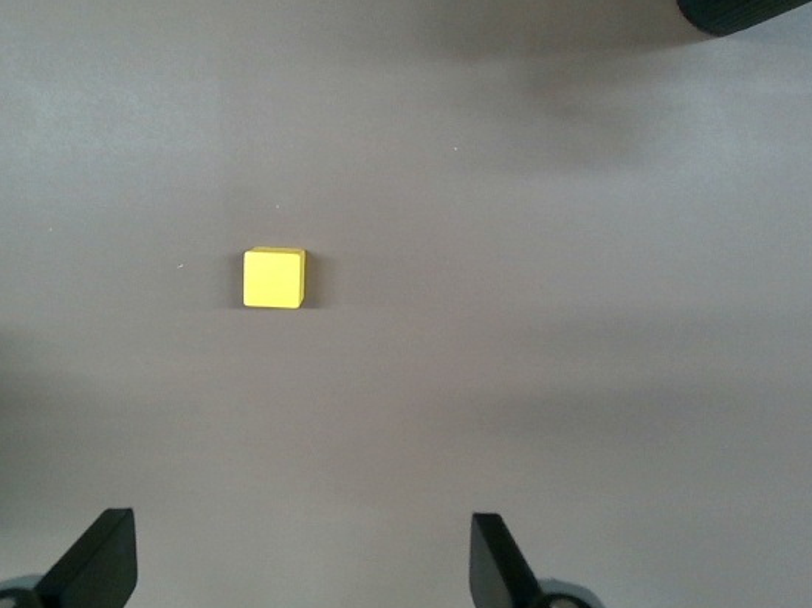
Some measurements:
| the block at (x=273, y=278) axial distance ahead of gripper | 0.357 metres |
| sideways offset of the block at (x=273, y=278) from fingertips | 0.051 metres left |
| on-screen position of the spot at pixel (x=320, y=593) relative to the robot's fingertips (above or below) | below |
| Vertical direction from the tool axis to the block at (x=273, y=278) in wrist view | up |
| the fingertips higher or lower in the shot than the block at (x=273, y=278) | lower |
